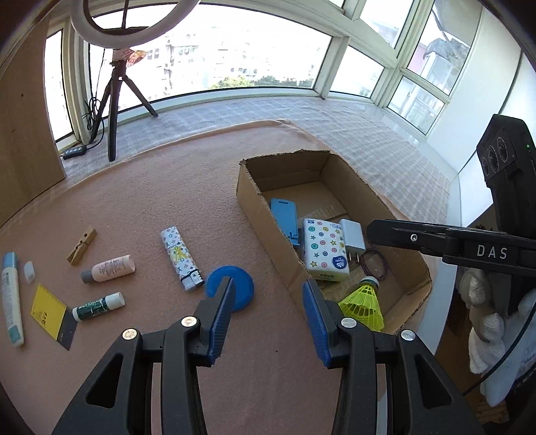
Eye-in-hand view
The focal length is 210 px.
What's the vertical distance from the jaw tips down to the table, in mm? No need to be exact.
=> 94 mm.
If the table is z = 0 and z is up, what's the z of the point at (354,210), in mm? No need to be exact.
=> 22 mm.
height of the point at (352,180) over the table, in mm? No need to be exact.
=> 53 mm.
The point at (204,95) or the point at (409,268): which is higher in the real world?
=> The point at (409,268).
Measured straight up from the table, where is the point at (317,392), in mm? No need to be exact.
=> 0 mm.
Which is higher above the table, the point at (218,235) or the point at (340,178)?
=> The point at (340,178).
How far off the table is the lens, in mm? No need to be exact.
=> 217 mm.
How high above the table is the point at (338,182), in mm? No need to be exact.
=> 32 mm.
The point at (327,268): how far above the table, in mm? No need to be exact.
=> 34 mm.
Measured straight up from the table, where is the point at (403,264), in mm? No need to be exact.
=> 33 mm.
